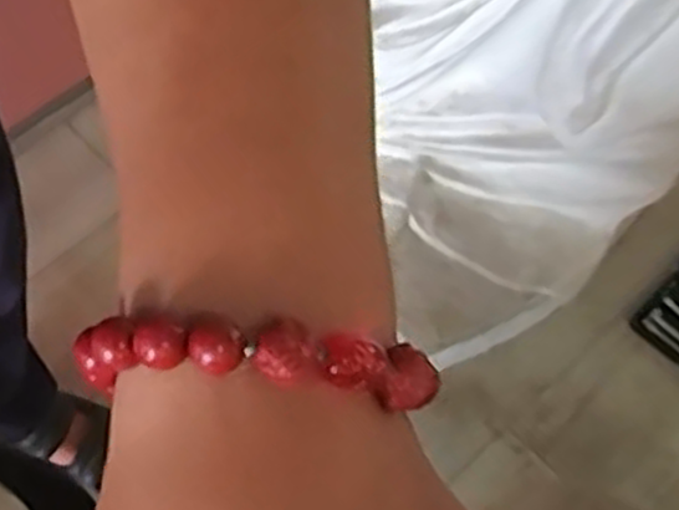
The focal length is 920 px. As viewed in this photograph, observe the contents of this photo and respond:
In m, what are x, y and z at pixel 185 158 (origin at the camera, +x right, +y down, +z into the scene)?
(-0.029, -0.018, 0.172)

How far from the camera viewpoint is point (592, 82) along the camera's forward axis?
92.4cm

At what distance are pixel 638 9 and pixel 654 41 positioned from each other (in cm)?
3.1

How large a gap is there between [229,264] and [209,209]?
0.038ft

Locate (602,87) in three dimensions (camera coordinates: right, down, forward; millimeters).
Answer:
(241, -154, 918)

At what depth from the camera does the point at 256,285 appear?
0.16m

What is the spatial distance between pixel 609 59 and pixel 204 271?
79.6 cm

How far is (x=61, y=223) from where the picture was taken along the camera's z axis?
131.7 centimetres

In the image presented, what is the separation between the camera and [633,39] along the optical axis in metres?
0.86

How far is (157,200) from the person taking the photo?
170 millimetres

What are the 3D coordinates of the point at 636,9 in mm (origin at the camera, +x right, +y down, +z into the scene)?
(248, -208, 848)

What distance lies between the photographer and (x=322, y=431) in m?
0.16

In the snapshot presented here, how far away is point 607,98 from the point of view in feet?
3.03

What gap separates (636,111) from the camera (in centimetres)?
92.2

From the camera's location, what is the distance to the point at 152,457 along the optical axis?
15.3 cm
